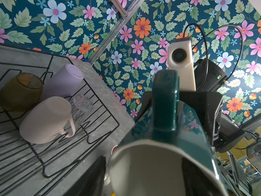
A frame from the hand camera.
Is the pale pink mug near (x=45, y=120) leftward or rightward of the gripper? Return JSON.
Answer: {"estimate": "left"}
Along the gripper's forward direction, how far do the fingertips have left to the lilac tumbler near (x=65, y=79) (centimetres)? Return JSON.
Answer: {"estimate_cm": 26.4}
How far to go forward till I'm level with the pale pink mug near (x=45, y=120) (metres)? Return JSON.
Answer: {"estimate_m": 0.144}
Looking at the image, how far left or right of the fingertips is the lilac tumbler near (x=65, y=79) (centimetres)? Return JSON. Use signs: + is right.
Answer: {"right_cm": -23.7}
